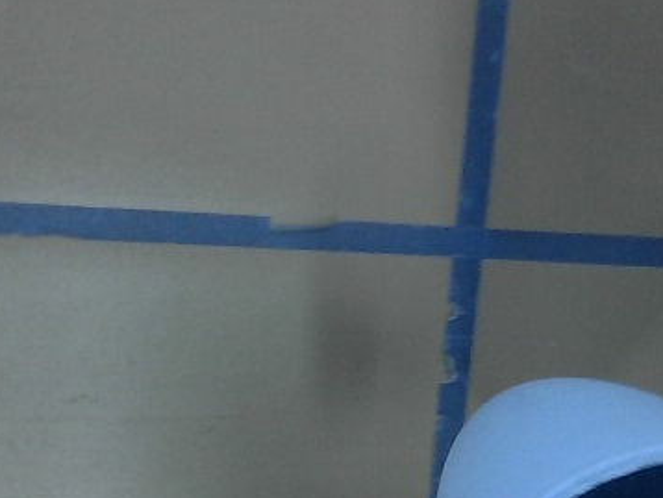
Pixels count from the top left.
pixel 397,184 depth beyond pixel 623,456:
12.8 cm
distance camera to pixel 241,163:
27.8 cm
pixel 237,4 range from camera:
27.4 cm
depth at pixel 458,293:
28.6 cm
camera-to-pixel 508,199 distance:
28.5 cm
